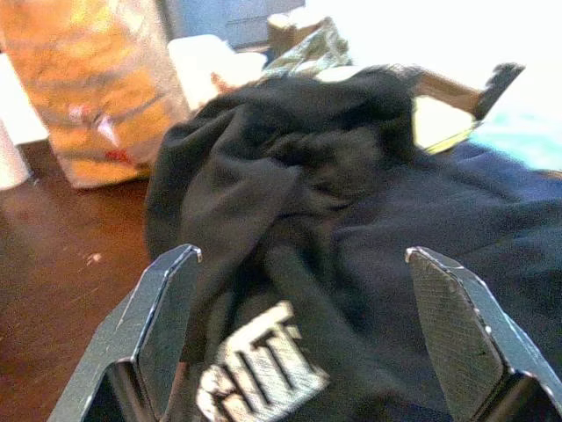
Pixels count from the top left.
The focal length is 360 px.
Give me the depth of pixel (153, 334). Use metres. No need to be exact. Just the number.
0.07
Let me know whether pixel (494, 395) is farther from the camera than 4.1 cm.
yep
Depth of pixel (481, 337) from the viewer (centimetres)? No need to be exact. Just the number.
7
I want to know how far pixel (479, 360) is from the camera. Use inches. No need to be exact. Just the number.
3
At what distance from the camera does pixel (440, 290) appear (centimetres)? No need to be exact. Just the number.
9
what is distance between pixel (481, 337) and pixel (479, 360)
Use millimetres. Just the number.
5
